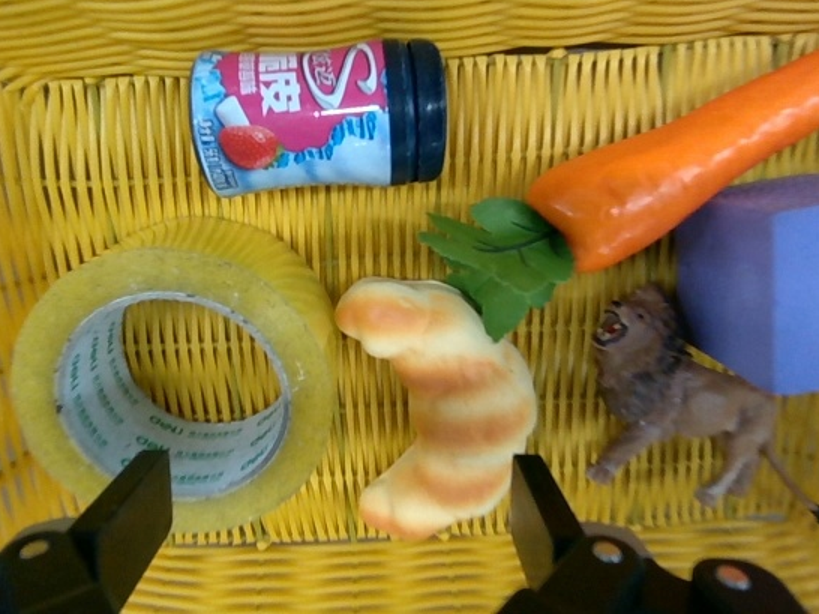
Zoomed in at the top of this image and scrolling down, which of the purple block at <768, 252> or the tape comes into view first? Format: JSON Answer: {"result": "the purple block"}
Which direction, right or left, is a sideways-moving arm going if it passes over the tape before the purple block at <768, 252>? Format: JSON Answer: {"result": "right"}
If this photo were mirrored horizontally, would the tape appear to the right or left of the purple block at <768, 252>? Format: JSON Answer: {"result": "right"}
